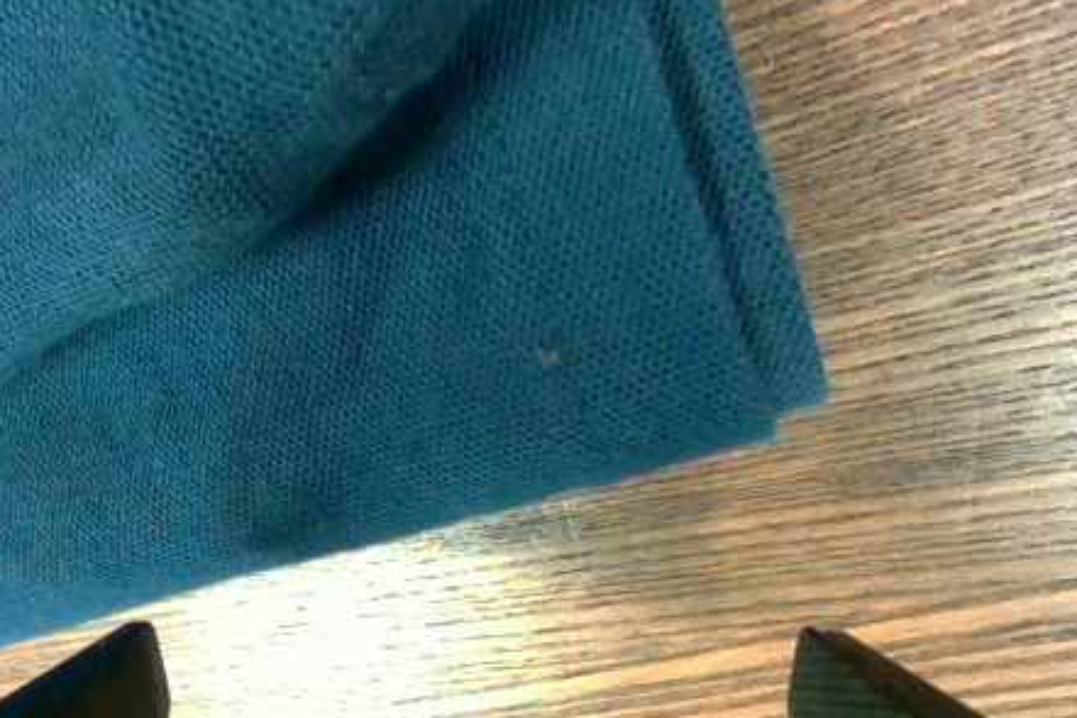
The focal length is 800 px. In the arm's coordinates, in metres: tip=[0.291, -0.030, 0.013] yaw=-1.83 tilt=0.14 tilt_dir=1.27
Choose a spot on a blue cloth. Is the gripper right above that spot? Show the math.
Blue cloth: at (299, 318)
Spot straight below the gripper: (521, 536)
Offset right in the picture ≈ -0.027 m
Offset up in the picture ≈ 0.036 m
Picture right, in the arm's axes = (cos(yaw), sin(yaw)) = (cos(-1.83), sin(-1.83)) = (-0.256, -0.967)
Picture up, in the arm's axes = (-sin(yaw), cos(yaw)) = (0.967, -0.256)
Move = offset right × picture right + offset up × picture up = -0.027 × (-0.256, -0.967) + 0.036 × (0.967, -0.256) = (0.042, 0.017) m
New position = tip + move = (0.291, -0.030) + (0.042, 0.017) = (0.333, -0.013) m
Distance to move = √(0.042² + 0.017²) = 0.045 m
Lined up (within 0.02 m)? 0.045 ≥ 0.02, so no
